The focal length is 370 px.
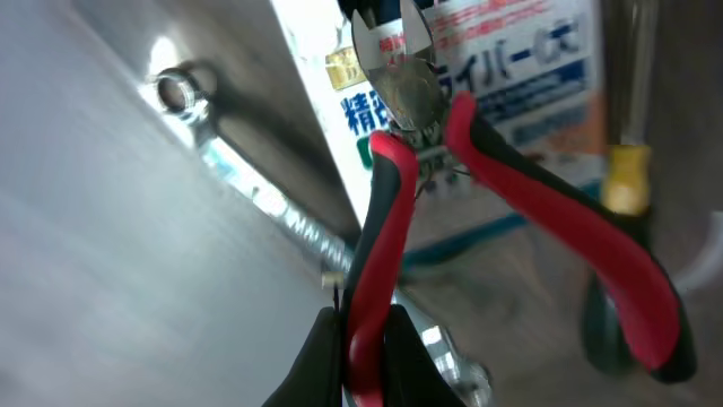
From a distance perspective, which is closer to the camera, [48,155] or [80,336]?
[48,155]

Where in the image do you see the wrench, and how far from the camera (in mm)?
[260, 193], 144 mm

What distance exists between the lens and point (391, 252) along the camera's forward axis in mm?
82

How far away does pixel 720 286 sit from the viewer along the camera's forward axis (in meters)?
0.154

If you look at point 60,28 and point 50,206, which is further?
point 50,206

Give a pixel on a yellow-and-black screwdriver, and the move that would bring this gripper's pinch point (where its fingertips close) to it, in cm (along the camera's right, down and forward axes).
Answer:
(626,170), offset (8.8, -4.5, 2.4)

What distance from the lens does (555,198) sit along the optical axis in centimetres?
7.9

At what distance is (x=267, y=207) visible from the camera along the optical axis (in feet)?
0.481

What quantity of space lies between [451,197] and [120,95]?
0.120 metres

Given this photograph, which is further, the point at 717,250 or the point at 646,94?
the point at 717,250

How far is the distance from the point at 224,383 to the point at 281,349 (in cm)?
4.4

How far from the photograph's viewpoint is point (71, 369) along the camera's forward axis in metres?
0.198

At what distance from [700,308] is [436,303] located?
115 mm

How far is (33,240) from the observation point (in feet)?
0.526

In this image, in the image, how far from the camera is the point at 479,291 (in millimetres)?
161

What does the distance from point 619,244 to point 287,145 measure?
104 millimetres

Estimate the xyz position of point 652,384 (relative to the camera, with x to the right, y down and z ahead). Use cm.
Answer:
(14.8, 9.2, 18.2)

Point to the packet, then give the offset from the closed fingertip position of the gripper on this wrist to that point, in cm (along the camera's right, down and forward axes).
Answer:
[514, 63], offset (3.9, -6.9, -0.4)

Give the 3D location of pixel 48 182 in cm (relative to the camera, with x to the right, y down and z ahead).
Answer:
(-12.6, -0.8, 14.7)

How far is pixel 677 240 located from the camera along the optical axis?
0.145m
